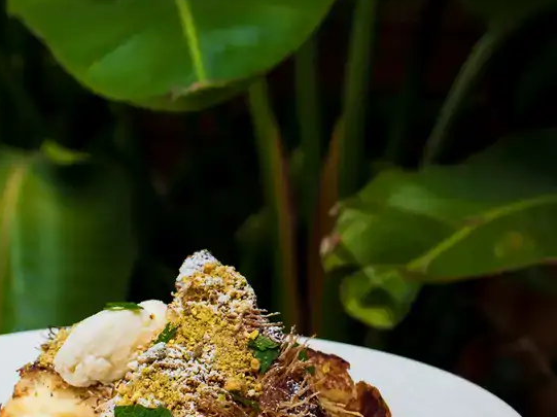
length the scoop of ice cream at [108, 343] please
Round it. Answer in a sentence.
The estimated length of the scoop of ice cream at [108, 343] is 6cm.

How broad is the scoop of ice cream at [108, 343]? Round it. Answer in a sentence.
The true width of the scoop of ice cream at [108, 343] is 3cm.

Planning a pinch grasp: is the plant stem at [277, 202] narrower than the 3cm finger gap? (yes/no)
Yes

